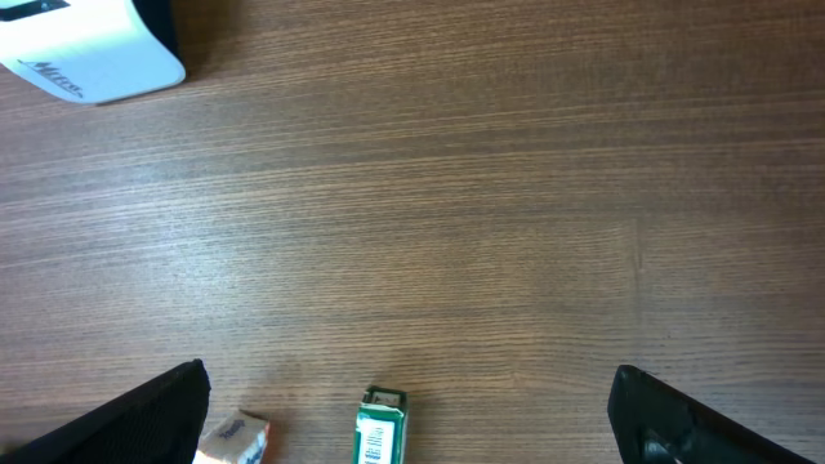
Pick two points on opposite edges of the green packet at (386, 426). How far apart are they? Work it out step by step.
Real size ≈ 2.8 cm
Opposite edges: (355, 423), (405, 428)
Apparent size = sqrt((405 - 355)^2 + (428 - 423)^2) = 50 px
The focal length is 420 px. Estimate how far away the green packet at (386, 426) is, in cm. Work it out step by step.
Distance = focal length * real size / apparent size = 420 * 2.8 / 50 = 23.5 cm
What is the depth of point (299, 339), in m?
0.27
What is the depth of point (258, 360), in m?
0.27
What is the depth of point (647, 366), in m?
0.25
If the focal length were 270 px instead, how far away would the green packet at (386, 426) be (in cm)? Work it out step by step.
Distance = focal length * real size / apparent size = 270 * 2.8 / 50 = 15.1 cm
